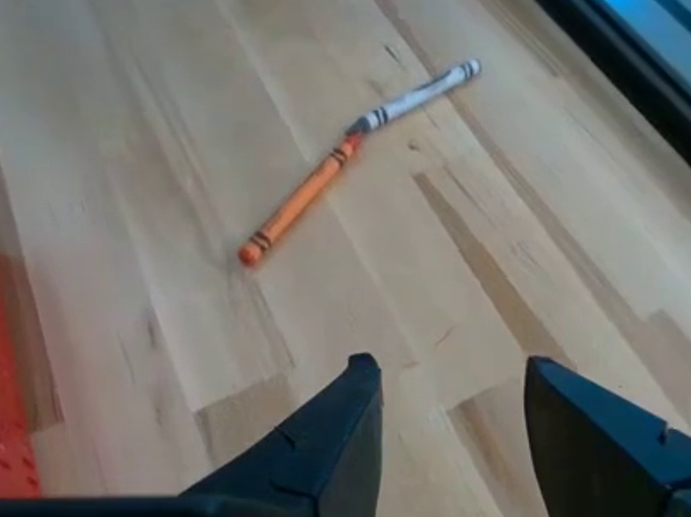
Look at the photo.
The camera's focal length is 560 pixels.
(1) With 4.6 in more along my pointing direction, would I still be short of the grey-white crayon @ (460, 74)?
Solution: Yep.
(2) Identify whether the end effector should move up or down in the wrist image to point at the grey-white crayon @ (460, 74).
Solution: Up.
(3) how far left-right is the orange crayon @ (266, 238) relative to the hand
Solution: Left: 3.0 in.
